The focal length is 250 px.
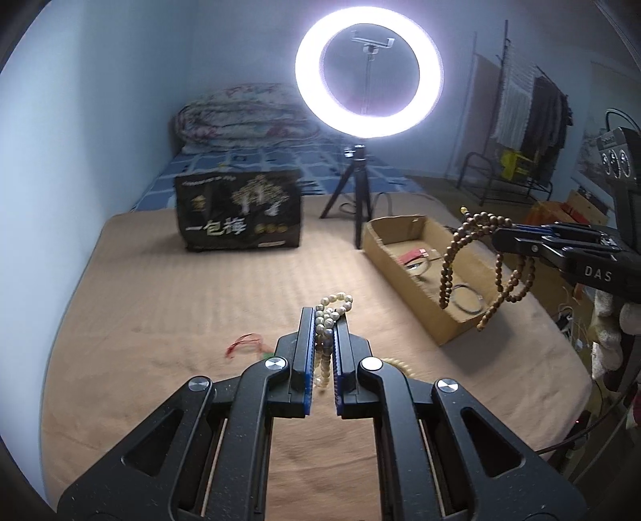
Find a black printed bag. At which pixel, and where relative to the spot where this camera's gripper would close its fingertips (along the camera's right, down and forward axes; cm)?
(240, 209), offset (-14.3, -11.4, 28.9)

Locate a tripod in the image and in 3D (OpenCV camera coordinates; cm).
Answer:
[357,192], at (7.1, -11.9, 47.6)

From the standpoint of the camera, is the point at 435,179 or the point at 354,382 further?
the point at 435,179

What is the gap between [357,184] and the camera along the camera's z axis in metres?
0.470

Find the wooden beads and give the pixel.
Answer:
(451,261)

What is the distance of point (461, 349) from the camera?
31.2 cm

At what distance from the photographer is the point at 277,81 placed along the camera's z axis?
1159 millimetres

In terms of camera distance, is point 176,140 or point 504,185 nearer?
point 176,140

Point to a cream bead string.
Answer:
(399, 365)

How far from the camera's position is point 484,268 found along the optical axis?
0.387 meters

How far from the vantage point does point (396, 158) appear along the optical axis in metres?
1.860

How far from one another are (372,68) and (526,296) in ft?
1.877

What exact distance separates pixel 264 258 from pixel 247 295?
9.4cm

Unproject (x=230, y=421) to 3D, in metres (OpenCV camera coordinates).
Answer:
(-0.022, 0.041, 0.047)

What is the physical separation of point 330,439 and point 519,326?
39.5 centimetres

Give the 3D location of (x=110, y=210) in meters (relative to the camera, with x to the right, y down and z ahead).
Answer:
(-0.556, -0.113, 0.468)

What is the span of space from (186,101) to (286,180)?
3.888 feet

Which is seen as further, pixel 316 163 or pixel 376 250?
pixel 316 163

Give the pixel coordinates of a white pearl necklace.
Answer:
(335, 303)

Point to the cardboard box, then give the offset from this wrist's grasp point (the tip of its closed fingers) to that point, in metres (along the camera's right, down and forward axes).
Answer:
(405, 273), offset (0.125, -0.005, 0.224)

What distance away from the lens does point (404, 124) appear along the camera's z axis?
40.1cm

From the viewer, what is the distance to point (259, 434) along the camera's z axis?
0.146 feet

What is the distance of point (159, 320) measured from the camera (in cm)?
30.0
